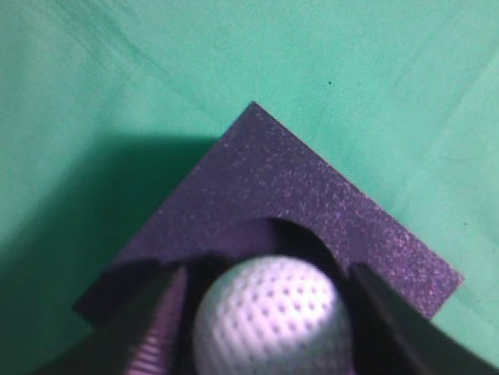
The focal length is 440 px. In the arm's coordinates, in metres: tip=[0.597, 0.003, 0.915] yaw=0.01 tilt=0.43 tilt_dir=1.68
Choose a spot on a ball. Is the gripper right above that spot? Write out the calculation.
Ball: pixel (273, 329)
Spot straight below the gripper: (263, 258)
Gap right in the picture ≈ 0.003 m
Gap up in the picture ≈ -0.010 m
Picture right, in the arm's axes = (cos(yaw), sin(yaw)) = (cos(0.01), sin(0.01)) = (1.000, 0.010)
Picture up, in the arm's axes = (-sin(yaw), cos(yaw)) = (-0.010, 1.000)
Move = gap right × picture right + gap up × picture up = 0.003 × (1.000, 0.010) + (-0.010) × (-0.010, 1.000) = (0.003, -0.010) m
Target = tip + move = (0.597, 0.003) + (0.003, -0.010) = (0.600, -0.007) m
Length of the move = √(0.003² + (-0.010)²) = 0.010 m
Lined up (within 0.02 m)? 0.010 < 0.02, so yes
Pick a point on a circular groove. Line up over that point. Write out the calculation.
Circular groove: pixel (288, 235)
Spot straight below the gripper: (263, 258)
Gap right in the picture ≈ 0.007 m
Gap up in the picture ≈ 0.006 m
Picture right, in the arm's axes = (cos(yaw), sin(yaw)) = (cos(0.01), sin(0.01)) = (1.000, 0.010)
Picture up, in the arm's axes = (-sin(yaw), cos(yaw)) = (-0.010, 1.000)
Move = gap right × picture right + gap up × picture up = 0.007 × (1.000, 0.010) + 0.006 × (-0.010, 1.000) = (0.007, 0.006) m
Target = tip + move = (0.597, 0.003) + (0.007, 0.006) = (0.604, 0.009) m
Length of the move = √(0.007² + 0.006²) = 0.009 m
Already lined up (within 0.02 m)? 0.009 < 0.02, so yes
